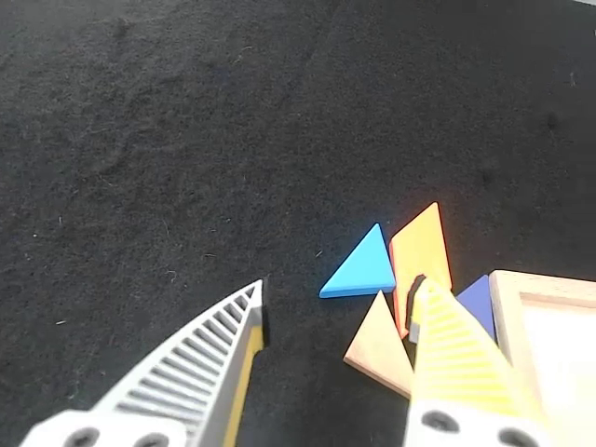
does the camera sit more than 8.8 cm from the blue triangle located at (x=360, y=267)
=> Yes.
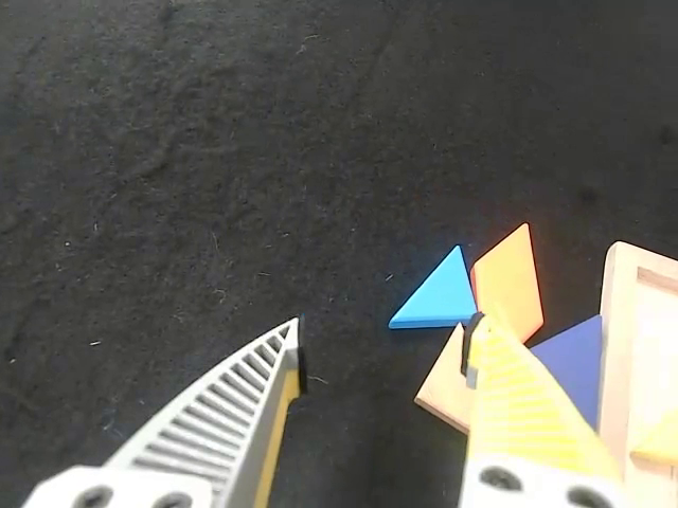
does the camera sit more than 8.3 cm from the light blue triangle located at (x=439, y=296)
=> Yes.
